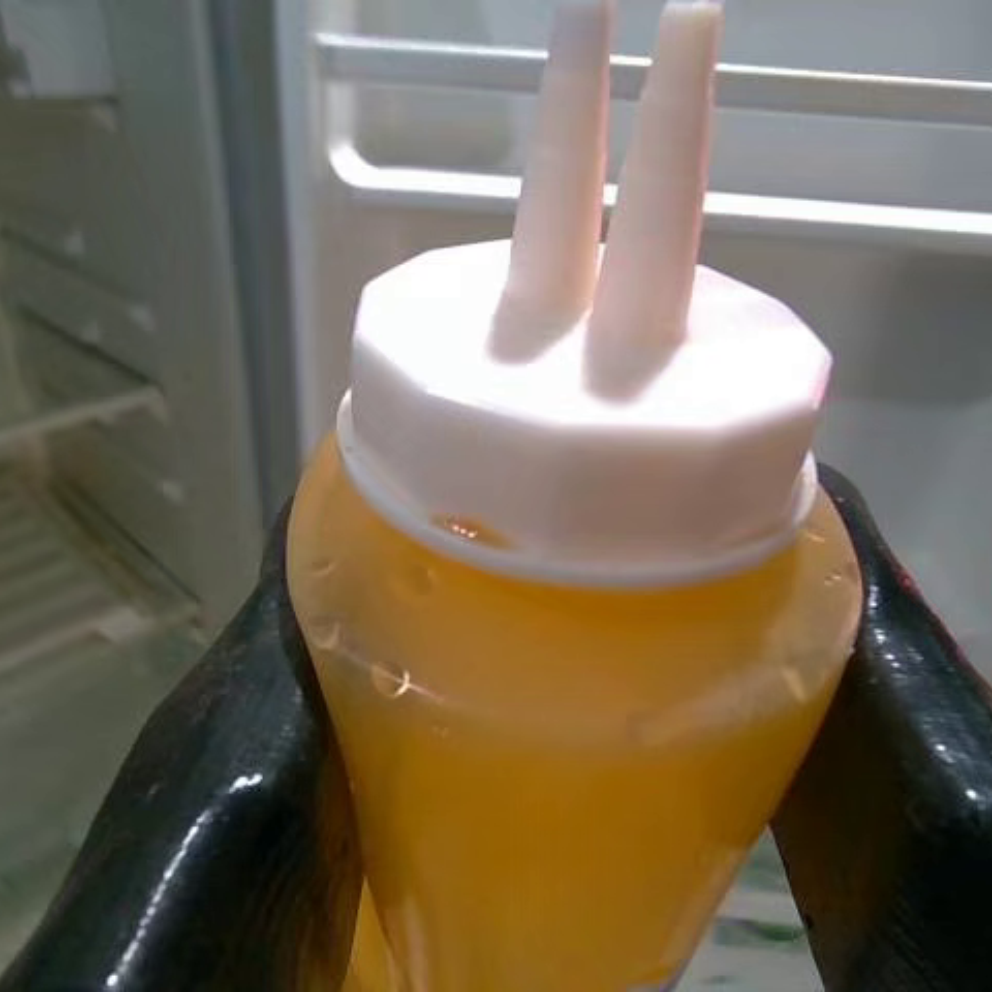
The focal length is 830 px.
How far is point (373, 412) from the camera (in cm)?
6.2
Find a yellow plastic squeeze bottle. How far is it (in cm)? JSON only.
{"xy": [573, 567], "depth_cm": 5.8}
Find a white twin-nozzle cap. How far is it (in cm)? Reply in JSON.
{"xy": [625, 412], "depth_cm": 5.6}
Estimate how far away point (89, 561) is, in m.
0.659
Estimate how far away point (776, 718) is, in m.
0.060
